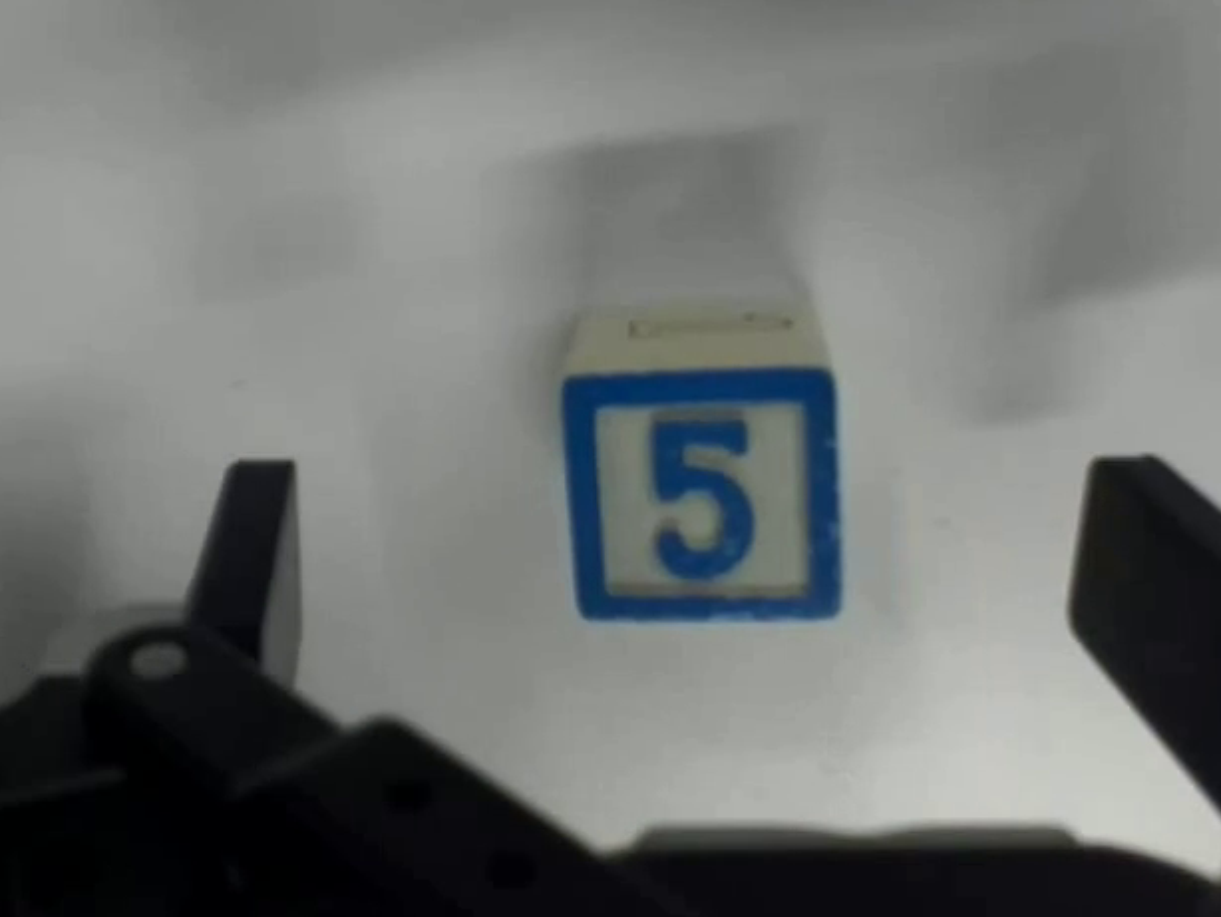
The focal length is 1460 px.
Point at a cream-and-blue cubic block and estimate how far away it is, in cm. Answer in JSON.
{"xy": [700, 384], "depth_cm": 15.8}
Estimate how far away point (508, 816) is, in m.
0.090
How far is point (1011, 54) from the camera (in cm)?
17.2
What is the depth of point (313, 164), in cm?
19.2
